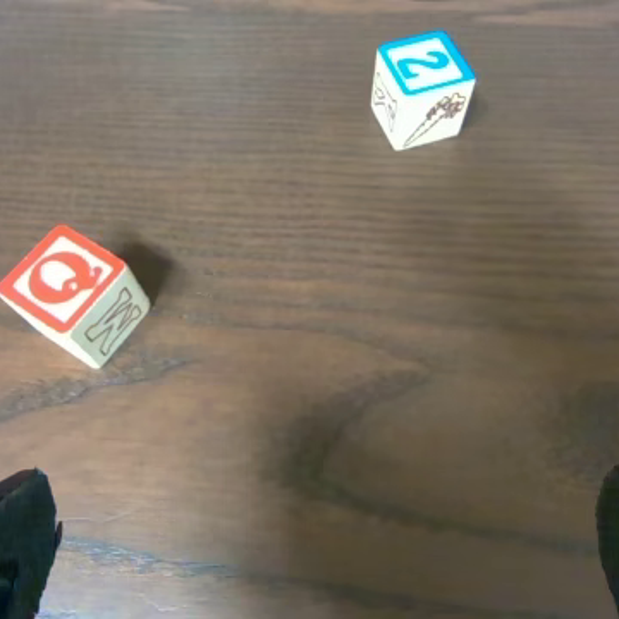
> Which sits closer to the camera, the block seen at (73, 291) or the cube seen at (423, 79), in this frame? Reply in plain English.
Between the block seen at (73, 291) and the cube seen at (423, 79), the one that comes first in depth is the block.
> How wide is the block seen at (73, 291) where the fingers would close on it? Measure in inches. Reply in plain English.
The real-world width of the block seen at (73, 291) is close to 1.6 inches.
> To pick up the cube seen at (423, 79), how wide is it across? Measure in inches. Reply in plain English.
The width of the cube seen at (423, 79) is 1.6 inches.
